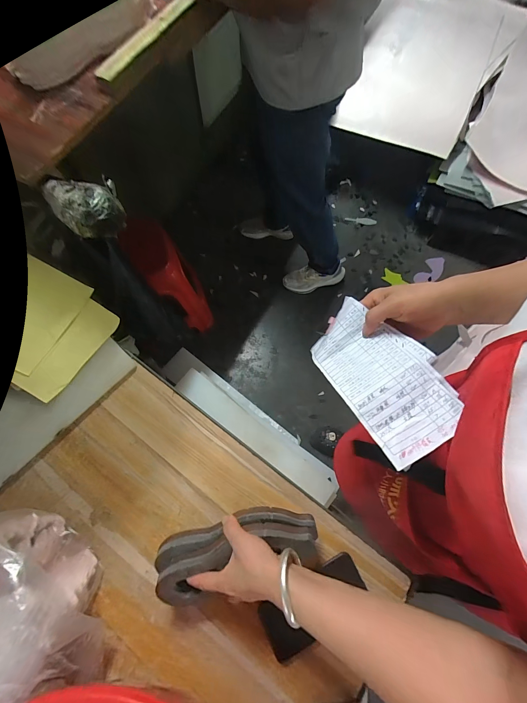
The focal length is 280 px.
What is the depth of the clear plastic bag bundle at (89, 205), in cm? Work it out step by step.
Opposite edges: (49, 206), (123, 206)
True span ≈ 11.5 cm
Span in the image = 123 − 49 = 74 px
Depth = focal length × true span ÷ span in the image = 280 × 11.5 ÷ 74 = 43.5 cm
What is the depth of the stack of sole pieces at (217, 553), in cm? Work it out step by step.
Opposite edges: (156, 573), (316, 529)
True span ≈ 22.7 cm
Span in the image = √((316 − 156)² + (573 − 529)²) = 166 px
Depth = focal length × true span ÷ span in the image = 280 × 22.7 ÷ 166 = 38.3 cm
